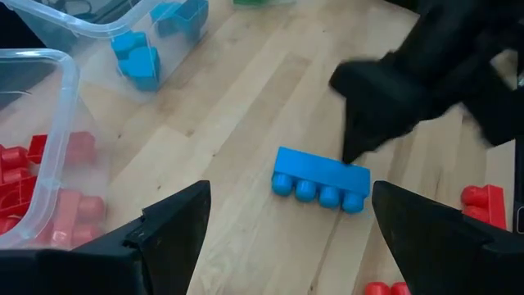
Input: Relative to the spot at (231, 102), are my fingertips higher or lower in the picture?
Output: In the picture, the fingertips appear lower than the spot at (231, 102).
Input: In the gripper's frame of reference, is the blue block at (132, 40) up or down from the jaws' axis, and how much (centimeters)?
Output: It's 7.3 cm up.
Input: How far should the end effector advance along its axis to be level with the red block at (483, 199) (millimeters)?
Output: 220 mm.
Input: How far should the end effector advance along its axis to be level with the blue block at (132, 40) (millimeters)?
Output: 270 mm.
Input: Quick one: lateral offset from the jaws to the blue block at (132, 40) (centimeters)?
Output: 18.1 cm left, approximately.
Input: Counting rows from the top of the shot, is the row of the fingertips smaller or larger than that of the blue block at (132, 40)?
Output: The row number is larger for the fingertips.
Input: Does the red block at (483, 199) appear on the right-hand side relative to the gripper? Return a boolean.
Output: true
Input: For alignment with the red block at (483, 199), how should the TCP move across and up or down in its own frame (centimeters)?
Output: Move 29.0 cm right and 13.0 cm down.
